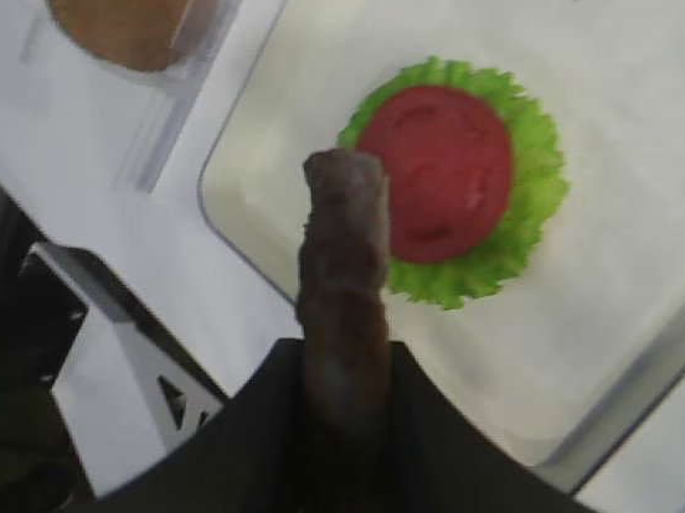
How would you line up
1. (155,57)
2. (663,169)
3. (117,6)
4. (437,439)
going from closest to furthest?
(437,439)
(663,169)
(117,6)
(155,57)

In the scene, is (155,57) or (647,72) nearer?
(647,72)

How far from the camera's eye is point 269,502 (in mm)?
68

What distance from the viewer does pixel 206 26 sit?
0.370 m

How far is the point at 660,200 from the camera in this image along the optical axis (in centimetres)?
25.4

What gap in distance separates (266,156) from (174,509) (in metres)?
0.314

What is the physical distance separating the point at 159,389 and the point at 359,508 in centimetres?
38.2

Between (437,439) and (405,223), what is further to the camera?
(405,223)

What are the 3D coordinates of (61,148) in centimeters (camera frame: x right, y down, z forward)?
(-21.4, -8.3, 46.5)

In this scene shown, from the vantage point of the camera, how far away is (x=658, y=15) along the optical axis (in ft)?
0.825

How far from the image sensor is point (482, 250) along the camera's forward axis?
0.270 m

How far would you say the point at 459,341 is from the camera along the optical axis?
302mm

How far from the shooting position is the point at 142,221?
0.424m

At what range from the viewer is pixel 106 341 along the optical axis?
478 mm

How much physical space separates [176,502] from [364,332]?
0.136 ft

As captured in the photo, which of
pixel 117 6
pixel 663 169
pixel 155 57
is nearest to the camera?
pixel 663 169

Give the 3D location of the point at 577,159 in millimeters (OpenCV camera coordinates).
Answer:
(105, -44, 270)

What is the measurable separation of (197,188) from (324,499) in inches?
11.40

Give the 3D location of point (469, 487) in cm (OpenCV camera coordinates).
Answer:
(1.4, 2.6, 6.9)

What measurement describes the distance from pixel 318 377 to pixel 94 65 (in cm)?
41.5

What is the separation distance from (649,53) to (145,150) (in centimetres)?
31.0

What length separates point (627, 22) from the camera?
0.257 m

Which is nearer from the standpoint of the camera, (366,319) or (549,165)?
(366,319)
